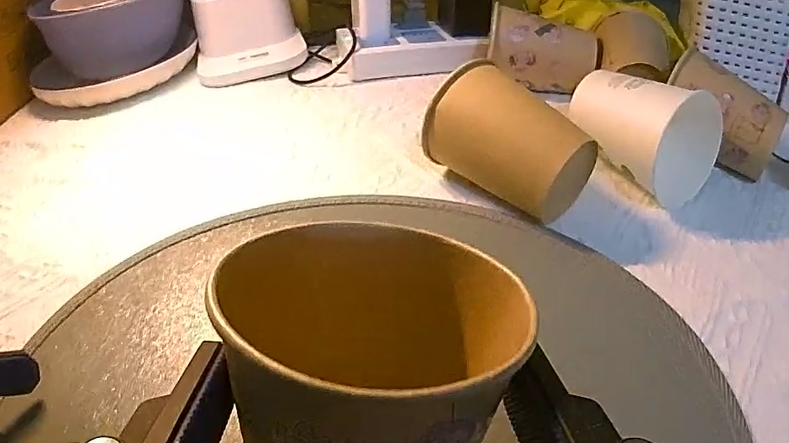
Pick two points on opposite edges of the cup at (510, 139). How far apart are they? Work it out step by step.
Real size ≈ 5.6 cm
Edges: (477, 185), (540, 100)
Size in the image = √((540 - 477)² + (185 - 100)²) = 106 px
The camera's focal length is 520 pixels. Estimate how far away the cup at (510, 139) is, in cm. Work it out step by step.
Distance from the camera = focal length · real size / size in the image = 520 · 5.6 / 106 = 27.5 cm
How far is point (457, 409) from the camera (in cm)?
8.5
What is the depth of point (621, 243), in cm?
24.6
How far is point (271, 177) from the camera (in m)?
0.312
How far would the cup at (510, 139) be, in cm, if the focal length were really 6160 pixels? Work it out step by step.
Distance from the camera = focal length · real size / size in the image = 6160 · 5.6 / 106 = 325.4 cm
